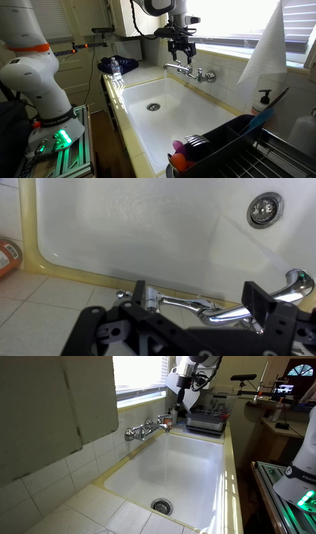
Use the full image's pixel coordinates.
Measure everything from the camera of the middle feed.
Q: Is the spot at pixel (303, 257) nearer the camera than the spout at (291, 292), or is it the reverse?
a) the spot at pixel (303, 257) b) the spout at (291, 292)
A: b
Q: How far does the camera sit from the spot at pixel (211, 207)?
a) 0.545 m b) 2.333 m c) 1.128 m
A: a
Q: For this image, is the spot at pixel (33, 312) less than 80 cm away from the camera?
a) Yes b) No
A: a
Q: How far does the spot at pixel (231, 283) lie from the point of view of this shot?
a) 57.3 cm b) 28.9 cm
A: a
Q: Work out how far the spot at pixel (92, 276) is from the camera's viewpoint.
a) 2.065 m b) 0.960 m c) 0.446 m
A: c
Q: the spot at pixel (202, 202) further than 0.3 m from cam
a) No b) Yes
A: b
